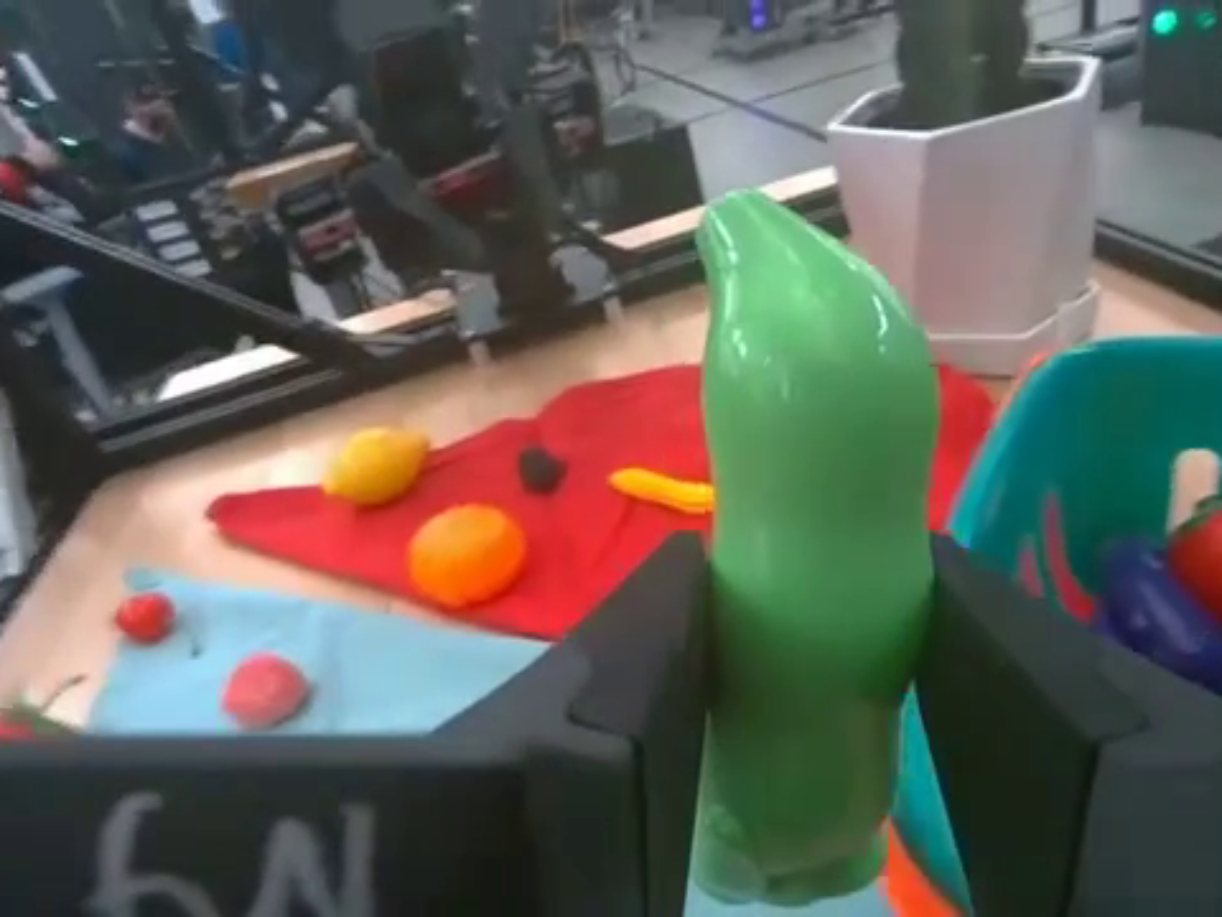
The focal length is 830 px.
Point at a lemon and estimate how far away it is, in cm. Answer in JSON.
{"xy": [378, 467], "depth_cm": 47.0}
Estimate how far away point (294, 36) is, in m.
0.435
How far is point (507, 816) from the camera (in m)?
0.039
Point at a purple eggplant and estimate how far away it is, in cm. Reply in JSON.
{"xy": [1151, 620], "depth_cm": 26.2}
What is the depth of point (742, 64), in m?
5.233
